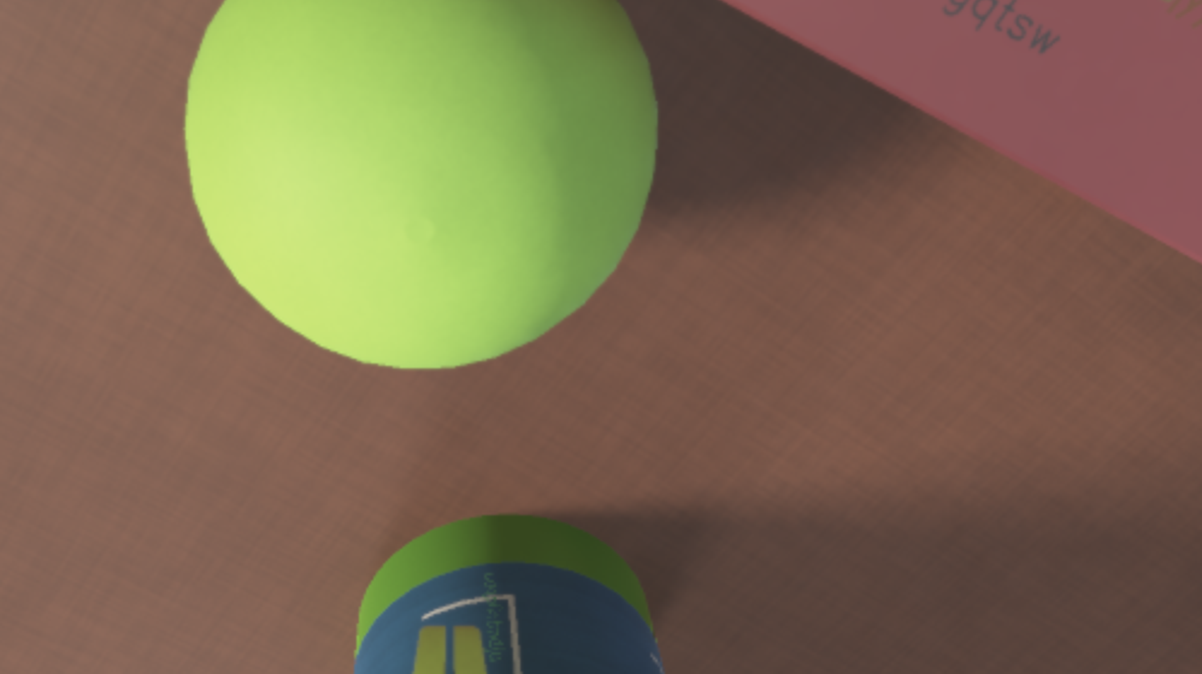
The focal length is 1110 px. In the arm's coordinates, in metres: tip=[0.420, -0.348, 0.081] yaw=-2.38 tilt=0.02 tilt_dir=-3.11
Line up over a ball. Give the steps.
Ball: at (420, 131)
Going straight down, the gripper lands at: (443, 311)
Gap right in the picture: about -0.004 m
Gap up in the picture: about 0.059 m
Picture right, in the arm's axes = (cos(yaw), sin(yaw)) = (cos(-2.38), sin(-2.38)) = (-0.724, -0.690)
Picture up, in the arm's axes = (-sin(yaw), cos(yaw)) = (0.690, -0.724)
Move = gap right * picture right + gap up * picture up = -0.004 * (-0.724, -0.690) + 0.059 * (0.690, -0.724) = (0.044, -0.040) m
New position = tip + move = (0.420, -0.348) + (0.044, -0.040) = (0.464, -0.388) m
Distance to move = sqrt(0.044^2 + (-0.040)^2) = 0.059 m
Lined up before the move (within 0.02 m)? 0.059 >= 0.02, so no
